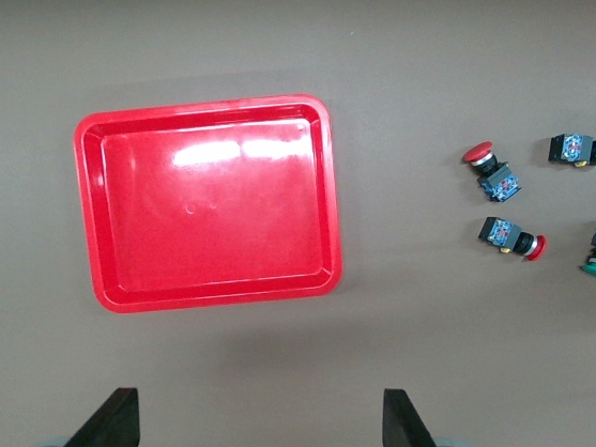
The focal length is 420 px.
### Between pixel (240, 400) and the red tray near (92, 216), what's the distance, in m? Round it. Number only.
0.33

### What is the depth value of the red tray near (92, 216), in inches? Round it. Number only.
21

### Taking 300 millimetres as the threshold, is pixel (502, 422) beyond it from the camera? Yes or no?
Yes

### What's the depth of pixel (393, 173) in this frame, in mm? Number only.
575

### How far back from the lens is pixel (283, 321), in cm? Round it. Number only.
58

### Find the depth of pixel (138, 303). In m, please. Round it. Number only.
0.54

